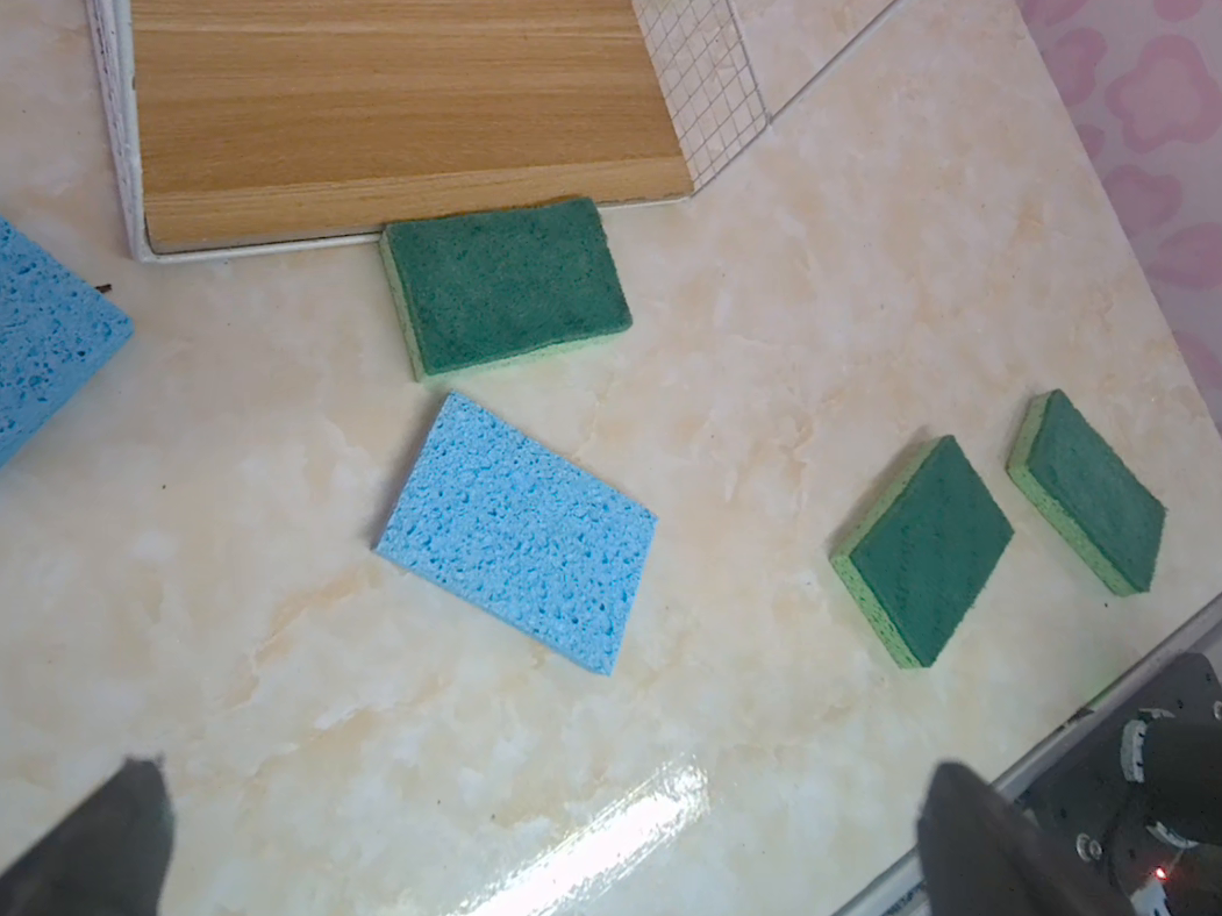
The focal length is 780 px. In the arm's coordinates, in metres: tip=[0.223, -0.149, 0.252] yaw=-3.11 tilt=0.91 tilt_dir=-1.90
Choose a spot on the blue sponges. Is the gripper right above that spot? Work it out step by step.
Blue sponges: pixel (513, 528)
Going straight down, the gripper lands at: (284, 719)
Error right in the picture ≈ 0.089 m
Error up in the picture ≈ 0.072 m
Picture right, in the arm's axes = (cos(yaw), sin(yaw)) = (cos(-3.11), sin(-3.11)) = (-1.000, -0.032)
Picture up, in the arm's axes = (-sin(yaw), cos(yaw)) = (0.032, -1.000)
Move = error right × picture right + error up × picture up = 0.089 × (-1.000, -0.032) + 0.072 × (0.032, -1.000) = (-0.087, -0.075) m
Goal = tip + move = (0.223, -0.149) + (-0.087, -0.075) = (0.136, -0.224) m
Length of the move = √((-0.087)² + (-0.075)²) = 0.115 m
Lined up (within 0.02 m)? 0.115 ≥ 0.02, so no
